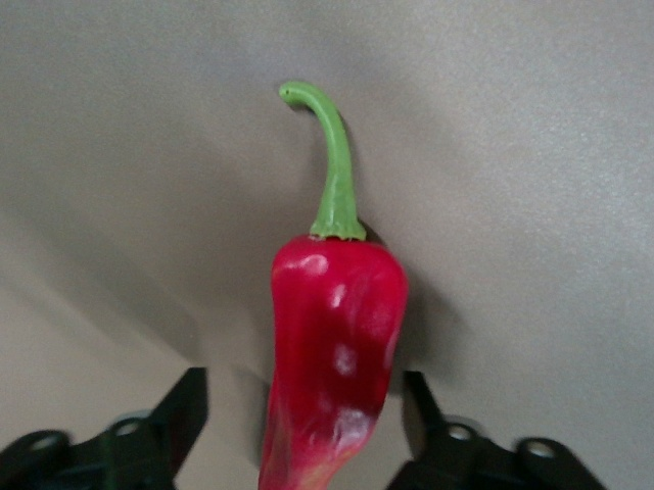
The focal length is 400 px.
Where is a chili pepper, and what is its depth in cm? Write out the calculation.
Position in the image: (339, 286)
Edge pixels: (271, 285), (407, 292)
Apparent size = √((407 - 271)² + (292 - 285)²) = 136 px
True size ≈ 3.9 cm
Depth = focal length × true size / apparent size = 400 × 3.9 / 136 = 11.5 cm
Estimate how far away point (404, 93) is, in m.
0.116
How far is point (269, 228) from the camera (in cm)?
13.9
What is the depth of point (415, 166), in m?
0.123
